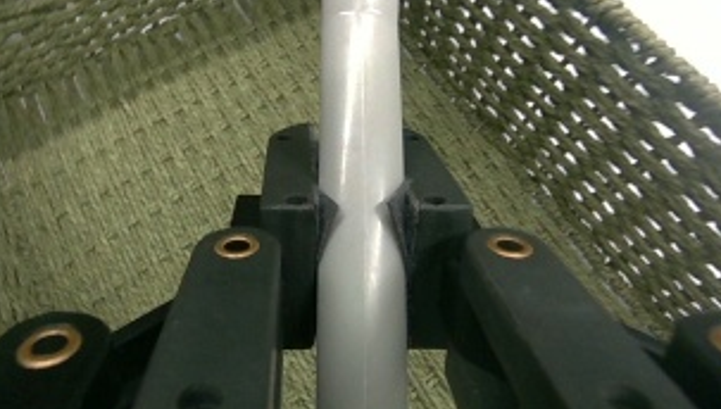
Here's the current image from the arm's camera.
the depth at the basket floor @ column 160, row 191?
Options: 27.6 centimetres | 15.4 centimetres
27.6 centimetres
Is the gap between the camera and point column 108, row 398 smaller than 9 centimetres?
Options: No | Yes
Yes
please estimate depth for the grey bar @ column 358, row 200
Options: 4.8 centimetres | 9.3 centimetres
9.3 centimetres
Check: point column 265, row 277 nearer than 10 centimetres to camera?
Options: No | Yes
Yes
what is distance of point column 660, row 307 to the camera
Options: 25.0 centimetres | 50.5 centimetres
25.0 centimetres
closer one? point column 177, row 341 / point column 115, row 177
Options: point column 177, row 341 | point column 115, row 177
point column 177, row 341
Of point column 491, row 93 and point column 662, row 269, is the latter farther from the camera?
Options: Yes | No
No
